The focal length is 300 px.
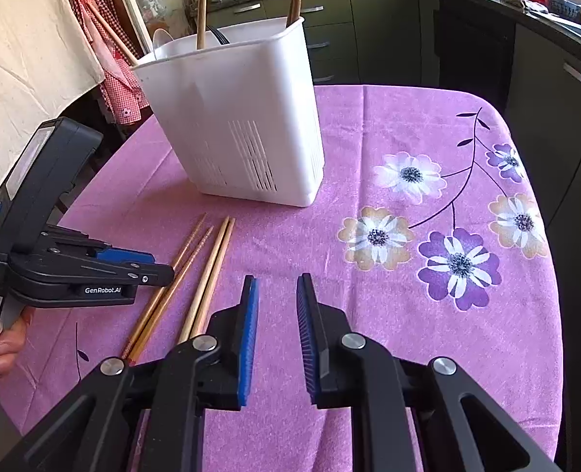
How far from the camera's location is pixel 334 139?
33.4 centimetres

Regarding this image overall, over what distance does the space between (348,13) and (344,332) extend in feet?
5.71

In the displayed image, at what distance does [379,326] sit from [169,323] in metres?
0.16

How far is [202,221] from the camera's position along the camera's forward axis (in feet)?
0.95

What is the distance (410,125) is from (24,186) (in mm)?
376

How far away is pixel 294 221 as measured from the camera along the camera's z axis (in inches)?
10.59

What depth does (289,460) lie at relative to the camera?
0.490 feet

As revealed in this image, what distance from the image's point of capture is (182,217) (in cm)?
30.0

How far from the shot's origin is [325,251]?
0.800 feet

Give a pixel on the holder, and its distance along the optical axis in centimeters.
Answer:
(237, 112), 20.4 centimeters

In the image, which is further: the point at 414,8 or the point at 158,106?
the point at 414,8

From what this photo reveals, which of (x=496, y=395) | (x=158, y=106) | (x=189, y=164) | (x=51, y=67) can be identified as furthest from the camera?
(x=51, y=67)

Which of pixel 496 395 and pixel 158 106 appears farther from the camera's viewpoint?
pixel 158 106

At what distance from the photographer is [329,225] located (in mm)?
259

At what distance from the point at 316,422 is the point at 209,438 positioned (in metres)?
0.07

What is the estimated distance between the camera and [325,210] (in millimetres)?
270

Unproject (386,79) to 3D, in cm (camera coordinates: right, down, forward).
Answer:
(60.8, -95.0, 160.6)

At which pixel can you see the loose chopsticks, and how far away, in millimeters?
(213, 272), 246 millimeters

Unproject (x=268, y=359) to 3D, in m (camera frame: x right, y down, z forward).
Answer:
(-0.014, 0.087, 0.196)
